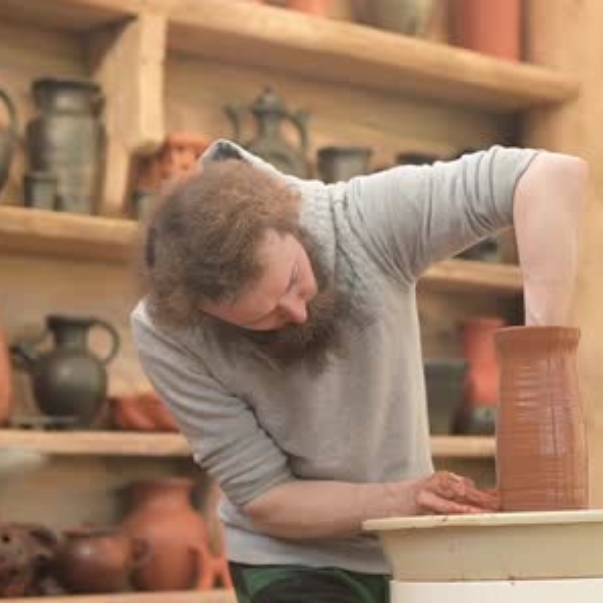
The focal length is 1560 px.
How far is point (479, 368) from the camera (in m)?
4.434
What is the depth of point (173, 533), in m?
3.768
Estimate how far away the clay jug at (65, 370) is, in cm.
362.9
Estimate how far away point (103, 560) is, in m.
3.547
